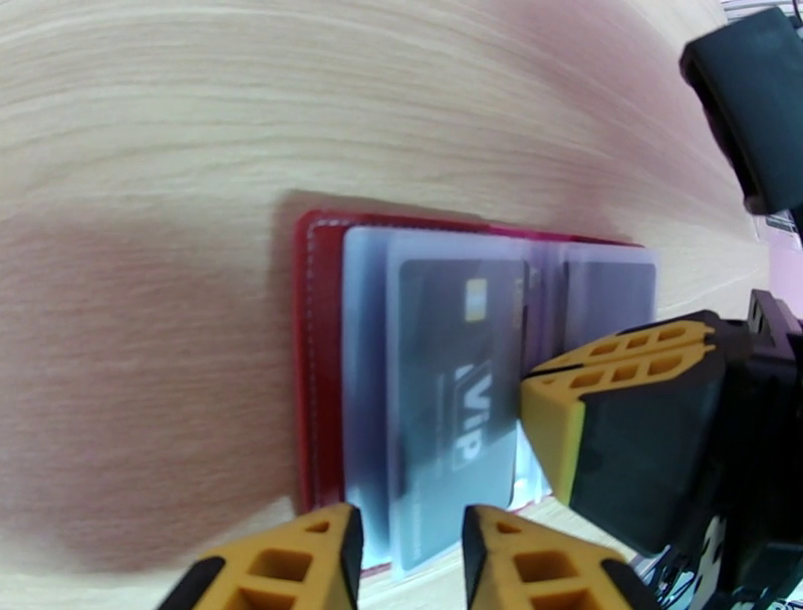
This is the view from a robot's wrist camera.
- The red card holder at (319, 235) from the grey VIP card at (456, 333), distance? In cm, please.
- approximately 4.3 centimetres
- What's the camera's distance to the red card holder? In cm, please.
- approximately 9.7 centimetres
